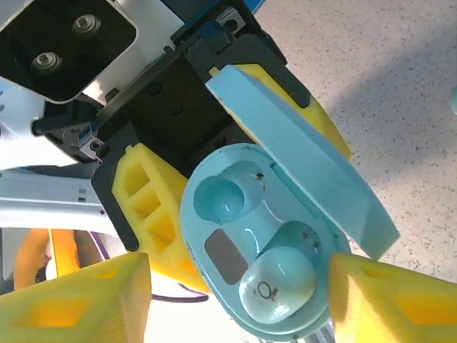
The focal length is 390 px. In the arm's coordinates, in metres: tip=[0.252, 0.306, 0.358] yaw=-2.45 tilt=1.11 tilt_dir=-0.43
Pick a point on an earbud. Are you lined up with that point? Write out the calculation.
Earbud: at (278, 283)
Where the gripper would land if it went straight down: (263, 275)
Offset right in the image ≈ 0.003 m
Offset up in the image ≈ -0.003 m
Image right, in the arm's axes = (cos(yaw), sin(yaw)) = (cos(-2.45), sin(-2.45)) = (-0.770, -0.638)
Image up, in the arm's axes = (-sin(yaw), cos(yaw)) = (0.638, -0.770)
Move = offset right × image right + offset up × image up = 0.003 × (-0.770, -0.638) + (-0.003) × (0.638, -0.770) = (-0.004, 0.000) m
Goal = tip + move = (0.252, 0.306) + (-0.004, 0.000) = (0.248, 0.306) m
Length of the move = √((-0.004)² + 0.000²) = 0.004 m
Lined up (within 0.02 m)? 0.004 < 0.02, so yes
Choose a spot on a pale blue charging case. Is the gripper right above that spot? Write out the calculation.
Pale blue charging case: at (283, 192)
Where the gripper would land if it went straight down: (263, 275)
Offset right in the image ≈ 0.003 m
Offset up in the image ≈ 0.022 m
Image right, in the arm's axes = (cos(yaw), sin(yaw)) = (cos(-2.45), sin(-2.45)) = (-0.770, -0.638)
Image up, in the arm's axes = (-sin(yaw), cos(yaw)) = (0.638, -0.770)
Move = offset right × image right + offset up × image up = 0.003 × (-0.770, -0.638) + 0.022 × (0.638, -0.770) = (0.012, -0.019) m
Goal = tip + move = (0.252, 0.306) + (0.012, -0.019) = (0.264, 0.287) m
Length of the move = √(0.012² + (-0.019)²) = 0.022 m
Lined up (within 0.02 m)? 0.022 ≥ 0.02, so no
